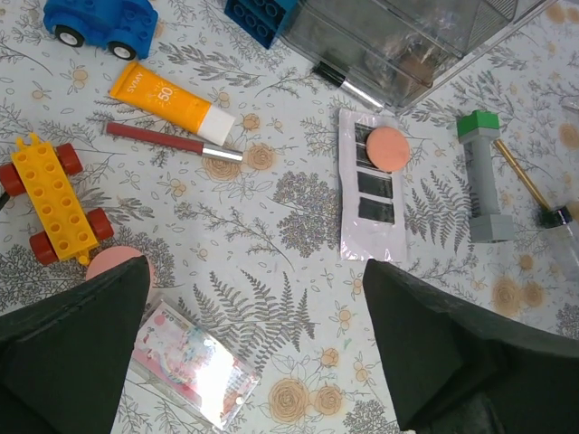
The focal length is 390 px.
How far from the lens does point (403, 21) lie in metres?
0.36

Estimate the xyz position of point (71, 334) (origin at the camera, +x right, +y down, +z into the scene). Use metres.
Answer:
(-0.051, 0.028, 0.087)

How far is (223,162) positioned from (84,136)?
5.18 inches

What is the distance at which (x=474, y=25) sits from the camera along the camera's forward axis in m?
0.34

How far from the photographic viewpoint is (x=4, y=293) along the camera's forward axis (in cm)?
29.9

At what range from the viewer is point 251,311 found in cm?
36.7

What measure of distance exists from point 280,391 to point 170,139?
0.26 meters

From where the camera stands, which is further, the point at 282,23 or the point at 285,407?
the point at 282,23

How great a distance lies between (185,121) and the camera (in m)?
0.36

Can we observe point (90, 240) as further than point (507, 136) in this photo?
No

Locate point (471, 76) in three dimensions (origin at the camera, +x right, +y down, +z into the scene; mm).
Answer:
(238, -185, 529)

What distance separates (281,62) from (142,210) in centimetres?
22.4

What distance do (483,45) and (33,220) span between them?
420 mm

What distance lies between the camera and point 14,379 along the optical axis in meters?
0.07

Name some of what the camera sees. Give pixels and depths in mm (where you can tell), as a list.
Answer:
- yellow toy car [54,198]: 300 mm
- tan-handled brush [523,176]: 516 mm
- clear palette [194,363]
- tube [485,176]: 475 mm

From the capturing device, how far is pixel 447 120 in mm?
498

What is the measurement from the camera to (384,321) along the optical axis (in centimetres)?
13.1

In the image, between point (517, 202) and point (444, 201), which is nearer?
point (444, 201)
